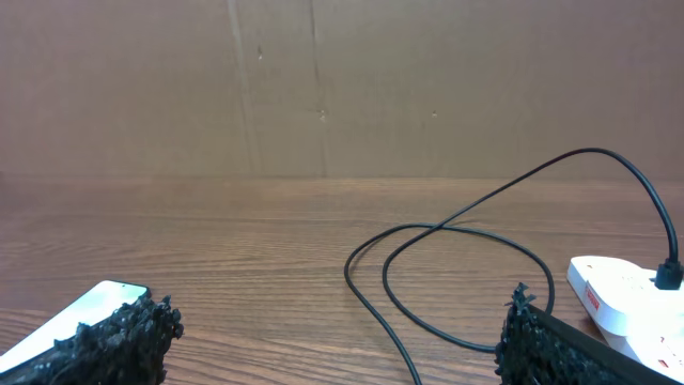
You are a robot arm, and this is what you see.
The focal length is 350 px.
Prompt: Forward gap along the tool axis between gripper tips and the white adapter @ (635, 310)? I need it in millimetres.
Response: 127 mm

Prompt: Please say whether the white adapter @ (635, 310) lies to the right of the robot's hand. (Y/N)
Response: Y

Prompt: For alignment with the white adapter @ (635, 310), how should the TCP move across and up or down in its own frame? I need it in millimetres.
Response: 221 mm right; 117 mm down

